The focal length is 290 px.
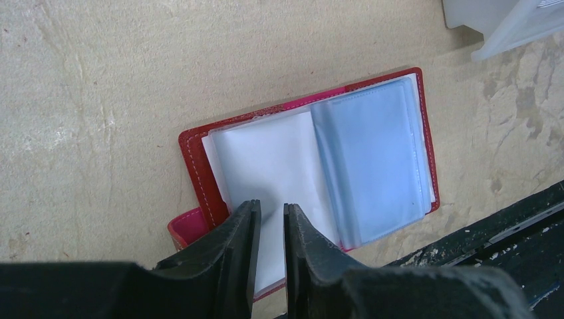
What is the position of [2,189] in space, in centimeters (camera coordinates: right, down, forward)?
(-12.4, 1.2, 12.4)

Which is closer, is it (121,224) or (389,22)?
(121,224)

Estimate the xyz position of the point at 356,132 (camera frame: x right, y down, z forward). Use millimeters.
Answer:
(42, -18, 171)

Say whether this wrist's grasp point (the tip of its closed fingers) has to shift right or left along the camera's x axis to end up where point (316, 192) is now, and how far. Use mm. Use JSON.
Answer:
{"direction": "right", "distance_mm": 26}

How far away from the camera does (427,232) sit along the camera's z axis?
8.53 inches

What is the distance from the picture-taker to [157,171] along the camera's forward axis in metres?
0.14

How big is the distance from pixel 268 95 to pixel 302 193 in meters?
0.06

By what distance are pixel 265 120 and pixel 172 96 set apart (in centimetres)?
4.9

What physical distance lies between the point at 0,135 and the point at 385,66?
0.20 metres

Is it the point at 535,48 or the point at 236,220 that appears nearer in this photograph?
the point at 236,220

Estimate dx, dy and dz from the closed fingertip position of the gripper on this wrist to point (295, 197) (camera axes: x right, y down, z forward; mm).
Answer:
(13, -4, 17)

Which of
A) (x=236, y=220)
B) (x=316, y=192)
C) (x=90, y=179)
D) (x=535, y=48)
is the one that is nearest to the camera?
(x=236, y=220)

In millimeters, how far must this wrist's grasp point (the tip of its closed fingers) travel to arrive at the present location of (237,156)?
33

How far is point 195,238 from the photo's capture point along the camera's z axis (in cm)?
15.2

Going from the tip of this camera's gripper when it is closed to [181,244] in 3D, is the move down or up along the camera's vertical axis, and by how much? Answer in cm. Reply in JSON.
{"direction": "down", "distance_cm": 1.8}

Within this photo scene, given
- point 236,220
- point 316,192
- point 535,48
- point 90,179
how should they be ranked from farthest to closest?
1. point 535,48
2. point 316,192
3. point 90,179
4. point 236,220

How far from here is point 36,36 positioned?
122mm

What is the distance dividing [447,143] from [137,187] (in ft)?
0.69

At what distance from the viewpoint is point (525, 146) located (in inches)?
9.66

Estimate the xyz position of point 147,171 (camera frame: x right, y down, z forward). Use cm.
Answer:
(-7.0, 0.5, 14.4)

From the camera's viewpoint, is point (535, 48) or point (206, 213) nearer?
point (206, 213)

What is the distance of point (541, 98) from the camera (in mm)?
245

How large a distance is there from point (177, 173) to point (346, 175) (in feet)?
0.32

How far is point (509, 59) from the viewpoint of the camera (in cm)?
22.6

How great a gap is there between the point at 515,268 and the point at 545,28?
0.20 metres

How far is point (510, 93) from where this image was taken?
231mm

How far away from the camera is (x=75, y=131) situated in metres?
0.13
